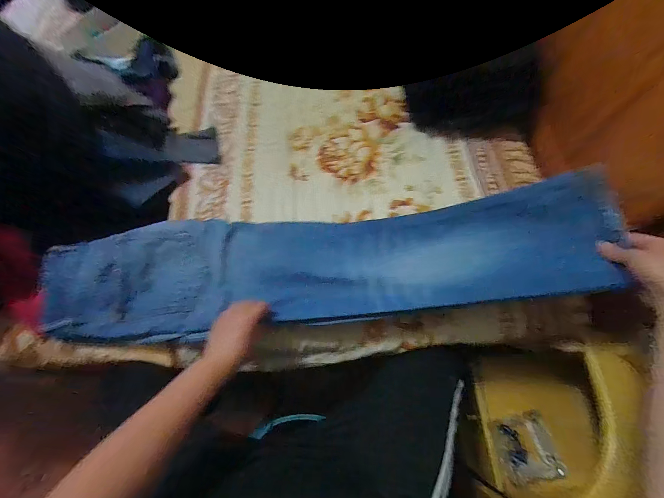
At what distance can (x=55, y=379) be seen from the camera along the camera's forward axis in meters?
0.568

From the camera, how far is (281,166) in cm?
65.0

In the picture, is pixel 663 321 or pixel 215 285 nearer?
pixel 663 321

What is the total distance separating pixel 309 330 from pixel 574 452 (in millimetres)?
569

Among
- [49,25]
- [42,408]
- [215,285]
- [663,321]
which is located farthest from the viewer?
[49,25]

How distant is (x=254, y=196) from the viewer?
2.014ft

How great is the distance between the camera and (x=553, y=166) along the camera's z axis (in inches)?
21.36

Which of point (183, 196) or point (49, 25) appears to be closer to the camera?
point (183, 196)

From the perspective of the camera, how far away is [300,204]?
0.608m

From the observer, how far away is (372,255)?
1.652ft

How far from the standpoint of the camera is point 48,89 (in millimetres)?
521

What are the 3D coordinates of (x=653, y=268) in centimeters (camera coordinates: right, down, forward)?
(37.0, 2.3, 32.5)

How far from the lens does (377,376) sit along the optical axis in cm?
54.7

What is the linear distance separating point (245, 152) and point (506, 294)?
0.598m

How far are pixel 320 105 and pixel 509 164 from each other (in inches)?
18.19

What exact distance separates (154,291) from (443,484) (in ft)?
1.823

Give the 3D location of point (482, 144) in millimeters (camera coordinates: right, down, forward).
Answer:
(328, -229, 615)

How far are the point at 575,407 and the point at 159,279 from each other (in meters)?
0.844

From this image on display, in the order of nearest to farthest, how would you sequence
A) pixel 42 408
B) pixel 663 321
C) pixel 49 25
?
pixel 663 321 → pixel 42 408 → pixel 49 25

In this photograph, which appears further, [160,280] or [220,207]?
[220,207]

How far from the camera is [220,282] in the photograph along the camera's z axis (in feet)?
1.667

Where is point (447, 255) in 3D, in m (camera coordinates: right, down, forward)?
(0.189, 0.011, 0.462)

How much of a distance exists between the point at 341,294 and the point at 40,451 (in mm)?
713
